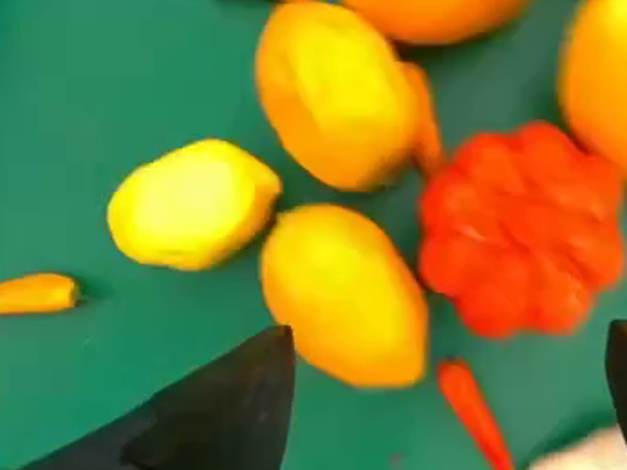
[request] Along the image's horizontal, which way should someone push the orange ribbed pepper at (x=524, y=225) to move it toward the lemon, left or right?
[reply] left
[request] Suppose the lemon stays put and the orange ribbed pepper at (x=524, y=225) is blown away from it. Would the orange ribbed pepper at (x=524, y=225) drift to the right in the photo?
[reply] yes
